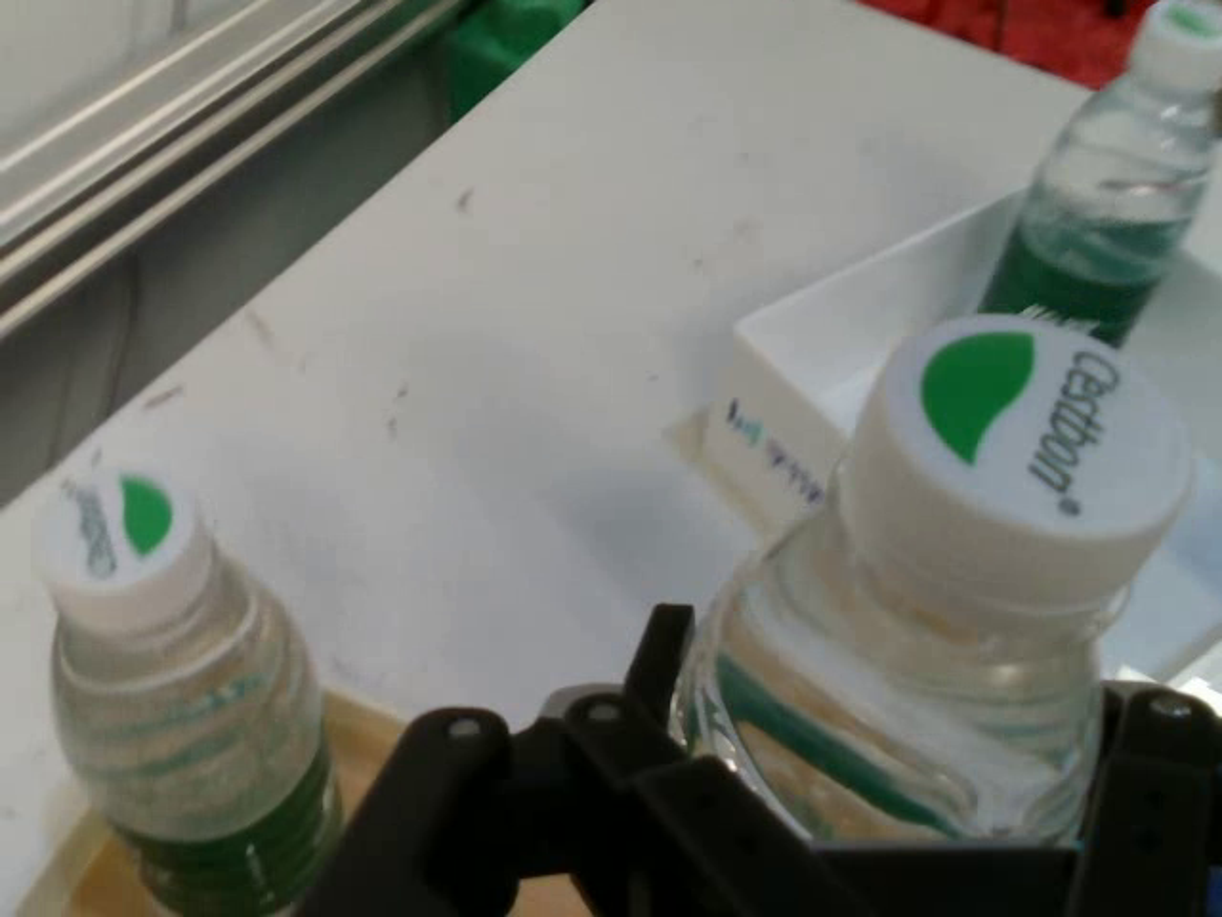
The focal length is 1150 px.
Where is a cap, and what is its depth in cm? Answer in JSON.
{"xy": [121, 539], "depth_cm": 23.8}
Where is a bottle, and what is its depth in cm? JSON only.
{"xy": [188, 698], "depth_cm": 25.9}
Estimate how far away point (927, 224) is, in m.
0.620
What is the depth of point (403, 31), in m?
0.723
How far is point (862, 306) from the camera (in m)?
0.491
